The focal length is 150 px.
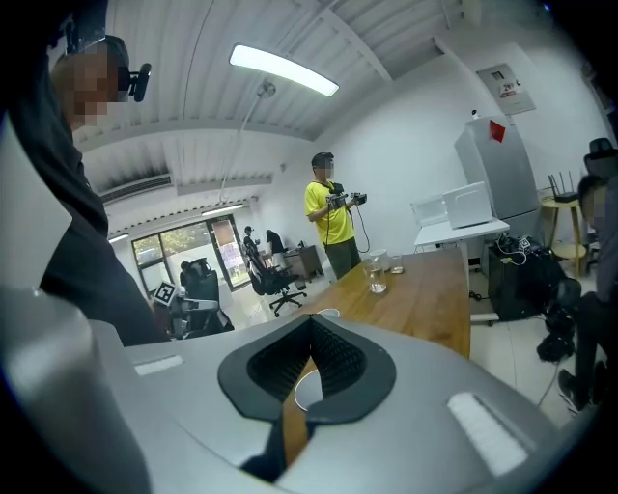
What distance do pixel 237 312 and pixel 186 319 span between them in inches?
115.85

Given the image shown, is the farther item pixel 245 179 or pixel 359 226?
pixel 245 179

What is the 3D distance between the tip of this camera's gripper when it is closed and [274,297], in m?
3.002

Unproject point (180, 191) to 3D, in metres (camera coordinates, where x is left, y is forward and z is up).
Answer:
(2.825, 2.413, 1.106)

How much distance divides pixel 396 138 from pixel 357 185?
89.2 centimetres

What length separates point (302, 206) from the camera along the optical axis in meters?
3.276

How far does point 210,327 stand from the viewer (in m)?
1.024

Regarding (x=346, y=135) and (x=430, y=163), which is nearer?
(x=430, y=163)

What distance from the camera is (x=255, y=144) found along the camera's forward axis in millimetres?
2295

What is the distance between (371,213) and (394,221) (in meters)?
0.378

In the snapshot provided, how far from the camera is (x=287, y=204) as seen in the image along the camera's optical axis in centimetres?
366.6

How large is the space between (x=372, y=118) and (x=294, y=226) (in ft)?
9.127

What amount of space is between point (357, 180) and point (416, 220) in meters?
1.230

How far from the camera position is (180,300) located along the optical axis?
0.299 metres

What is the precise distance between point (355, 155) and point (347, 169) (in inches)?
10.27

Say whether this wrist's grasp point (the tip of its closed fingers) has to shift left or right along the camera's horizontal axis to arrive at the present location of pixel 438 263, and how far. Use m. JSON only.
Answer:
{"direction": "right", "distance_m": 0.559}

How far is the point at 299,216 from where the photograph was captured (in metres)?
3.435

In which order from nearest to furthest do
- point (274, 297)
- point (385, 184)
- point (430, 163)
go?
1. point (430, 163)
2. point (385, 184)
3. point (274, 297)

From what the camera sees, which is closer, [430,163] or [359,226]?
[430,163]

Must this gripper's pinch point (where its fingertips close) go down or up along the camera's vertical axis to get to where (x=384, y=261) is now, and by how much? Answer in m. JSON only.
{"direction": "down", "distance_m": 0.042}

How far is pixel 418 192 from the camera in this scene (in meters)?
1.559

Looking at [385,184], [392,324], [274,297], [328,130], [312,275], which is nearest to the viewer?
[392,324]

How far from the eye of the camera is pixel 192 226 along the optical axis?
4.011 meters

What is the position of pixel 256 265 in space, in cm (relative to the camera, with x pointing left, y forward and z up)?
(82.5, 209.6, -34.6)

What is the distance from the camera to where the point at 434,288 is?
0.385m

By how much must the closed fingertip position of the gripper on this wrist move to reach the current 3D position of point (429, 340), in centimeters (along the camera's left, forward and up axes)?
(-26.4, 12.4, -16.0)

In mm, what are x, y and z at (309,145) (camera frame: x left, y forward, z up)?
(38, 2617, 1969)
